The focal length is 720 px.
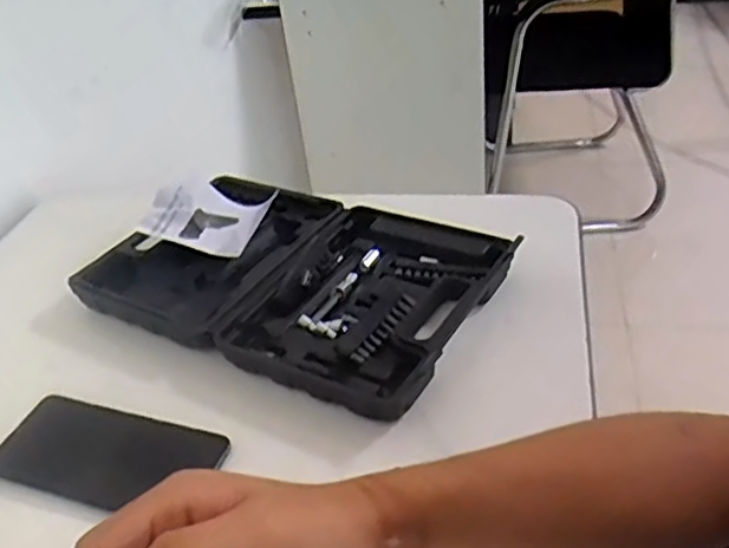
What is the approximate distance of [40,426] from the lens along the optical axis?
0.520 m

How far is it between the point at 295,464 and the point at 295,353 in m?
0.097

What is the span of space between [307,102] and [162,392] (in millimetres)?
1006

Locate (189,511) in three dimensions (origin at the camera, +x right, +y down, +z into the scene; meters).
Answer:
(-0.074, 0.101, 0.304)

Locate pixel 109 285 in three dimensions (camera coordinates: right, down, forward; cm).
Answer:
(-22.8, 1.0, 64.1)

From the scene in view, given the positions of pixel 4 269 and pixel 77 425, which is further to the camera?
pixel 4 269

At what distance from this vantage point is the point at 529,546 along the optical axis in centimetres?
37.2

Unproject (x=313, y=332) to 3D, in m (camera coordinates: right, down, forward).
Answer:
(-0.041, 0.047, 0.575)

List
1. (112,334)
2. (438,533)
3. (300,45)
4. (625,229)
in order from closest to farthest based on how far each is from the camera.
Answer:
(438,533) < (112,334) < (300,45) < (625,229)

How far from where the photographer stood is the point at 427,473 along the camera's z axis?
35.7 cm

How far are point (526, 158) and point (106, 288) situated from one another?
1.880 meters

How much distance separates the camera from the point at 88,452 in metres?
0.503

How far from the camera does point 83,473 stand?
49.2 cm

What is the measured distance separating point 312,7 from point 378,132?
0.897 ft

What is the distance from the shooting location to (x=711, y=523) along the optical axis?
38.0 cm

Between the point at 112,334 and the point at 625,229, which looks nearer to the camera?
the point at 112,334

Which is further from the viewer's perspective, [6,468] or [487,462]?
[6,468]

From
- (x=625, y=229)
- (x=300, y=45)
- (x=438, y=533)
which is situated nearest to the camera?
(x=438, y=533)

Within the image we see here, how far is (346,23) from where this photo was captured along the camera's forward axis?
134.1 cm

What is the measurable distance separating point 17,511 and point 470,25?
1.101 metres

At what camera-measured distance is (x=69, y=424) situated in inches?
20.49

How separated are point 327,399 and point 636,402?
1.101 metres

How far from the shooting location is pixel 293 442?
49.9cm
